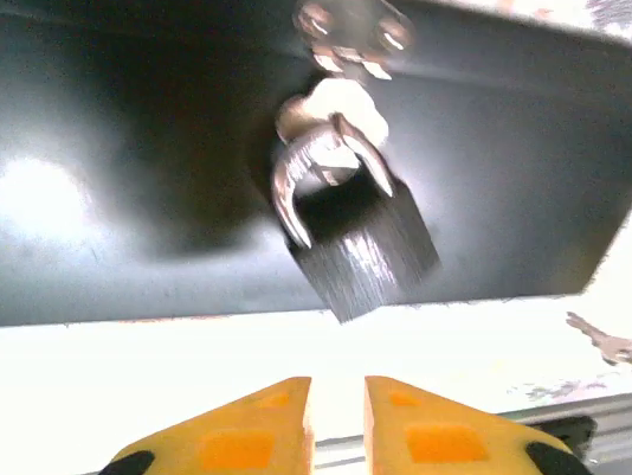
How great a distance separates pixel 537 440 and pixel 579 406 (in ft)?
1.691

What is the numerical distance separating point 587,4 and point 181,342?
36.8 centimetres

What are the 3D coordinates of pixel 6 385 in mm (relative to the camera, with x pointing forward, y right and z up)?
(292, -192, -92)

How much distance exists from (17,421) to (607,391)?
0.548m

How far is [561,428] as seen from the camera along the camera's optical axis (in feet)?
1.569

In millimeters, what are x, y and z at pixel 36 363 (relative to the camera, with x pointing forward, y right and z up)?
(292, -174, -78)

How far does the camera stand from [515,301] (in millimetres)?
399

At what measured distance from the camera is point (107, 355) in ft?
0.996

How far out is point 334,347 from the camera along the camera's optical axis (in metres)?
0.357

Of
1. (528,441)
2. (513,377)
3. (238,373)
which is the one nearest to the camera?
(528,441)

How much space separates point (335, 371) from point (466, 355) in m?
0.124

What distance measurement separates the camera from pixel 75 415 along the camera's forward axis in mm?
313

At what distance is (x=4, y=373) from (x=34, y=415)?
0.037m

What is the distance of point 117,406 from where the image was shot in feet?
1.051

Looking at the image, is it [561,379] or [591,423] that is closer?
[561,379]

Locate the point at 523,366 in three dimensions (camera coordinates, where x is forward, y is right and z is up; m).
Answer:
(0.434, 0.198, -0.123)

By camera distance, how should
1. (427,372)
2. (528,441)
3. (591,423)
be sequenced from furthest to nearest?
1. (591,423)
2. (427,372)
3. (528,441)

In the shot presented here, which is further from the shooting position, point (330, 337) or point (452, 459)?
point (330, 337)

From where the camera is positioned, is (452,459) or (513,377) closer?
(452,459)

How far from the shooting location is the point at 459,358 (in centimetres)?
40.3

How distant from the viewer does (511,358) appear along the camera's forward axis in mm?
424

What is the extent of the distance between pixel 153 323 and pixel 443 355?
0.783 feet

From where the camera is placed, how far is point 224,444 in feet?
0.240
